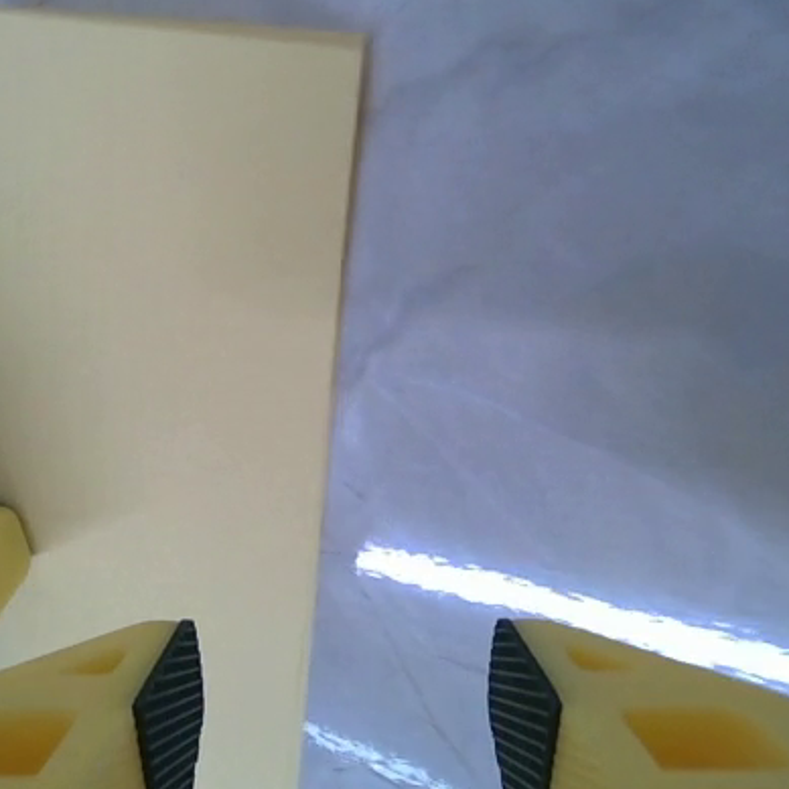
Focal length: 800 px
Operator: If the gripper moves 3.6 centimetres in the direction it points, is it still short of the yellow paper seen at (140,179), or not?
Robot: Yes.
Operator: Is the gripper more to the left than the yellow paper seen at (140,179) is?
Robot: No.
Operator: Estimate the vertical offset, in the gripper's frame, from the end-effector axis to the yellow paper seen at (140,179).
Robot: 3.9 centimetres up.
